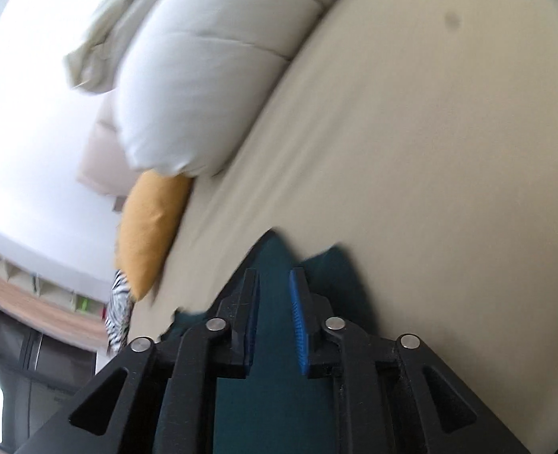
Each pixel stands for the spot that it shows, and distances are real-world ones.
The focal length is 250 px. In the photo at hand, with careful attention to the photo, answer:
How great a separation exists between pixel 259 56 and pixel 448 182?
23.7 centimetres

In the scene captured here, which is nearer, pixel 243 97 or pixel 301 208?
pixel 301 208

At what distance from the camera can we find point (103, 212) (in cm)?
179.8

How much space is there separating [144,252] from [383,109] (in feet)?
1.51

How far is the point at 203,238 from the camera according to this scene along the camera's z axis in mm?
291

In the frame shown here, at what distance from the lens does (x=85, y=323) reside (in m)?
1.95

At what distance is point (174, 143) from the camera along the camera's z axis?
0.819 feet

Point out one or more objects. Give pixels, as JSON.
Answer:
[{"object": "garment", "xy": [274, 404]}]

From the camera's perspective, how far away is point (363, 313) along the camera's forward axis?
98mm

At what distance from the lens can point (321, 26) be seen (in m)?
0.22

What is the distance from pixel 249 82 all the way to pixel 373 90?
0.520 ft

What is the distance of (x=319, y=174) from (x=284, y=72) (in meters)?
0.18

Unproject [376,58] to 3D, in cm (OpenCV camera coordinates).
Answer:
(7.2, -12.0, 13.8)

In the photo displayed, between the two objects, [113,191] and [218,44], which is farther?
[113,191]

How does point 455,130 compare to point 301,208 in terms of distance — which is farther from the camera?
point 301,208

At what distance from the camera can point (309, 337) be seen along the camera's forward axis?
75 millimetres

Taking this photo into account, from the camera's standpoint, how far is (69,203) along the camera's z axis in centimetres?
163.4

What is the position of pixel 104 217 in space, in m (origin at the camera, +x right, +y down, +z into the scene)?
(-1.570, -0.065, 1.822)
